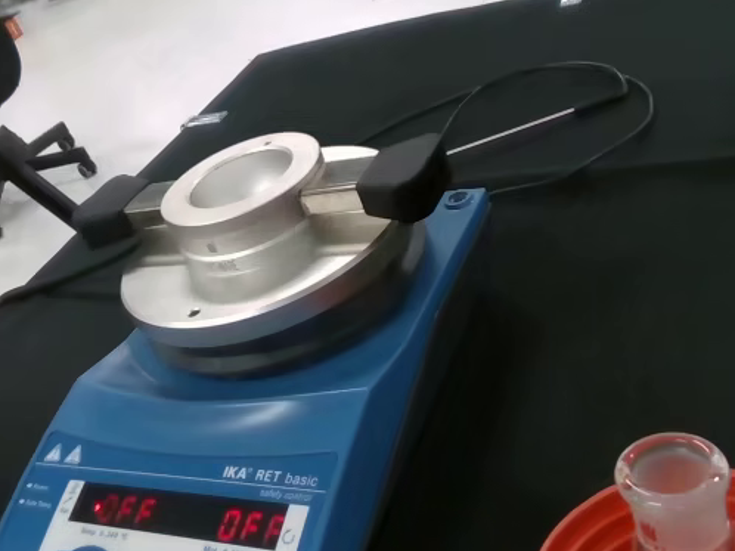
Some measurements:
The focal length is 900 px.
Camera distance of point [647, 129]?
[A] 561 mm
[B] 1143 mm
Answer: A
Camera distance of point [353, 198]?
[A] 815 mm
[B] 375 mm
Answer: B
Camera distance of point [295, 346]?
[A] 373 mm
[B] 709 mm
[C] 197 mm
[D] 104 mm
Answer: A
